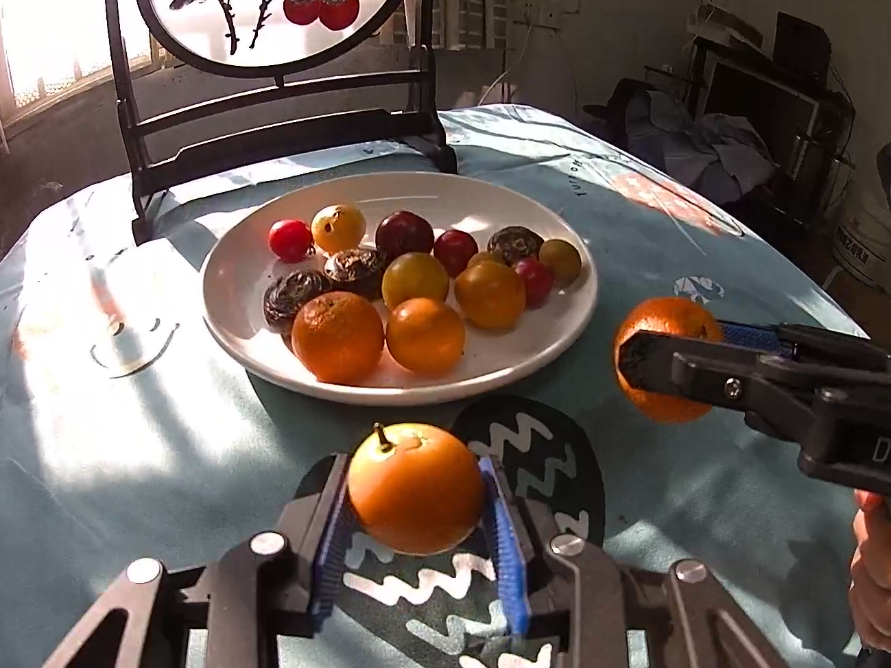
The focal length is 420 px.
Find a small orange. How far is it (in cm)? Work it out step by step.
Position in the image: (337, 335)
Edge pixels: (292, 333), (383, 342)
Size in the image = √((383 - 292)² + (342 - 333)²) = 91 px
Physical size ≈ 4.5 cm
Distance from the camera = focal length · physical size / size in the image = 420 · 4.5 / 91 = 20.8 cm
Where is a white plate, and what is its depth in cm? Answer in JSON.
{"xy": [238, 270], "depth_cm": 27.1}
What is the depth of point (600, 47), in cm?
101.2
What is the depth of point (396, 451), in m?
0.10
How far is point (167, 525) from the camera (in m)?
0.16
